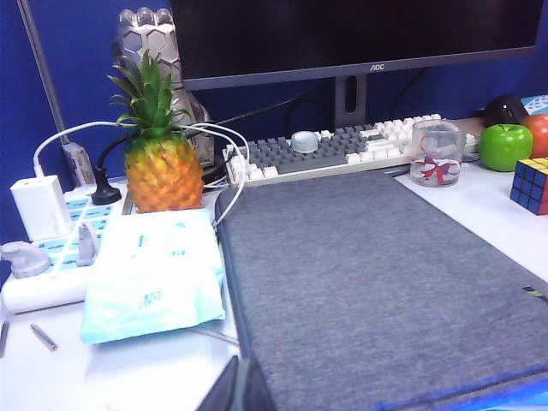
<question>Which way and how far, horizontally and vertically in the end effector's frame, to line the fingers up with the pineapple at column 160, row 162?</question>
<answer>left 14.9 cm and down 11.3 cm</answer>
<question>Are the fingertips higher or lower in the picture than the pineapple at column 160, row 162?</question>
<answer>lower</answer>
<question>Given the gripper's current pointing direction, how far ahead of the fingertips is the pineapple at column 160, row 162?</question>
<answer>39.8 cm</answer>
